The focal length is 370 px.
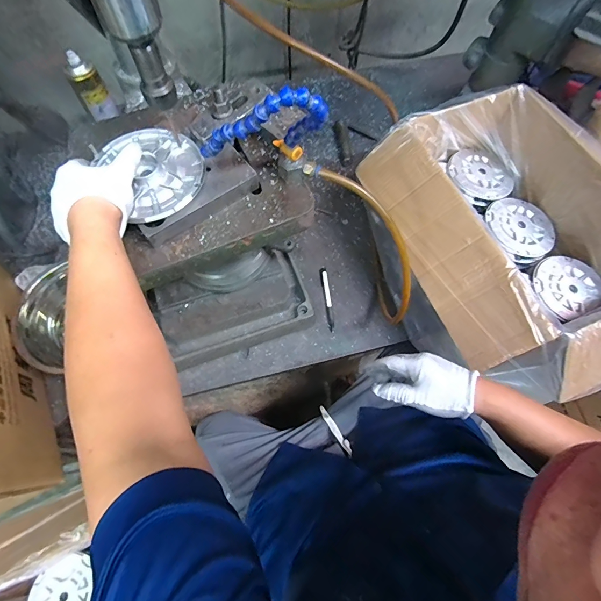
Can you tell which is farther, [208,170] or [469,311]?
[469,311]

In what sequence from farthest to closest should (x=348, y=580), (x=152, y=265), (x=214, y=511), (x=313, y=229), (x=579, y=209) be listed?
(x=313, y=229) → (x=579, y=209) → (x=152, y=265) → (x=348, y=580) → (x=214, y=511)

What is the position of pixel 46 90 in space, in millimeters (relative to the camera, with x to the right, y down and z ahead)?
(-712, -589, 1031)

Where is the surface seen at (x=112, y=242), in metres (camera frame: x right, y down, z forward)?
(-0.175, -0.054, 0.342)

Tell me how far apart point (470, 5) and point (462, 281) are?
1.036m

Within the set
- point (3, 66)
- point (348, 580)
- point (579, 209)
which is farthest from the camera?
point (3, 66)

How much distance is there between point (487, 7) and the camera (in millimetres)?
1083

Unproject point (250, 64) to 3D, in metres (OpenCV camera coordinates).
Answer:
(-0.153, -0.718, 1.120)

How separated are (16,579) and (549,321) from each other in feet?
3.172

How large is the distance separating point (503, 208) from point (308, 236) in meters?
0.395

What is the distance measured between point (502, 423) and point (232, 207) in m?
0.412

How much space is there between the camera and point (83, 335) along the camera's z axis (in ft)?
0.963

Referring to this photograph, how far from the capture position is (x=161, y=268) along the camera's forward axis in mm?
426

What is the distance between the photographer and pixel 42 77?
3.316 ft

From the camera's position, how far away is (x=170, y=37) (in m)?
1.066

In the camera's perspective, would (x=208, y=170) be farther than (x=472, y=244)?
No

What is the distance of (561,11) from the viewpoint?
65.8cm

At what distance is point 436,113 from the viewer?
663 mm

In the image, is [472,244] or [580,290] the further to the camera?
[580,290]

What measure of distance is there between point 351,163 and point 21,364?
79.8cm

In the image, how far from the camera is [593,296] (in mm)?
651

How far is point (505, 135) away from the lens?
719mm

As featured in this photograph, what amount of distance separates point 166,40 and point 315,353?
102.4 centimetres
